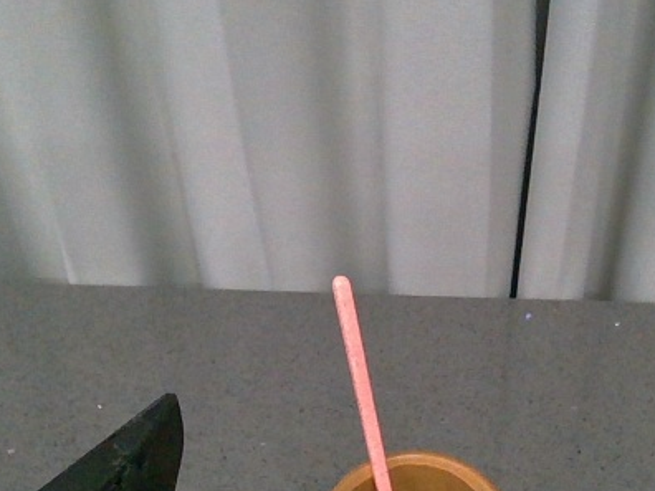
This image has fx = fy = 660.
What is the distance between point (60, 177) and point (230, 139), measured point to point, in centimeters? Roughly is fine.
Just about 18 cm.
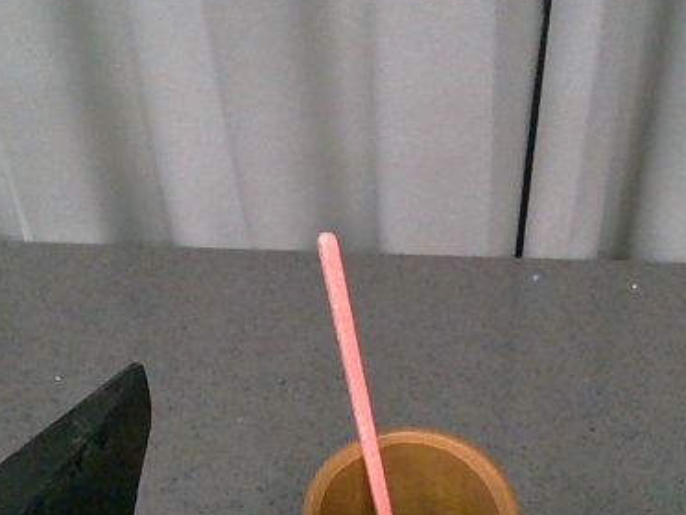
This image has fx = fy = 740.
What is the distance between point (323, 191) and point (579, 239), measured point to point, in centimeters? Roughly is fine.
Just about 23 cm.
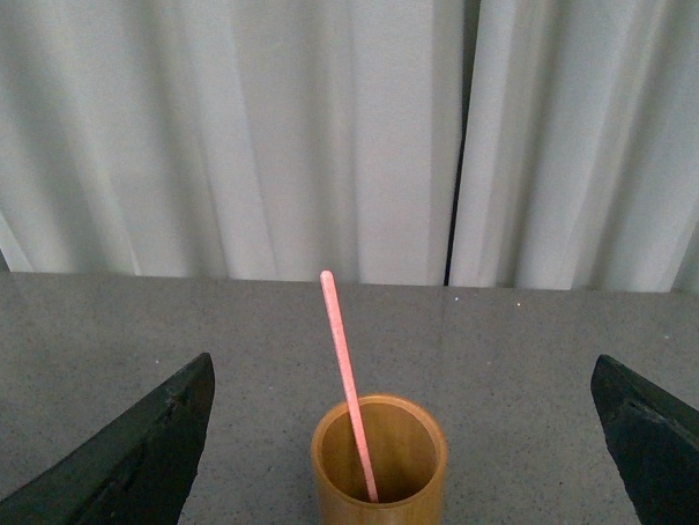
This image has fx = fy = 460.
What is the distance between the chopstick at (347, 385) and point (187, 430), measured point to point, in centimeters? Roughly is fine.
Just about 22 cm.
